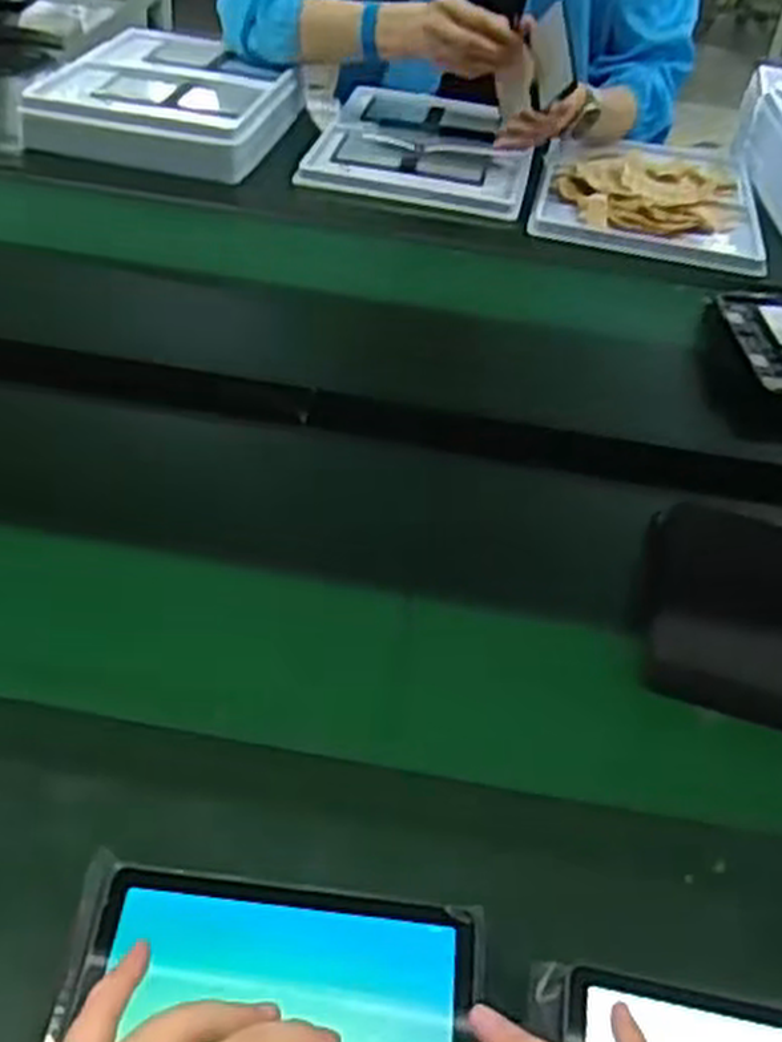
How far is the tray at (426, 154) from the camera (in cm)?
121.6
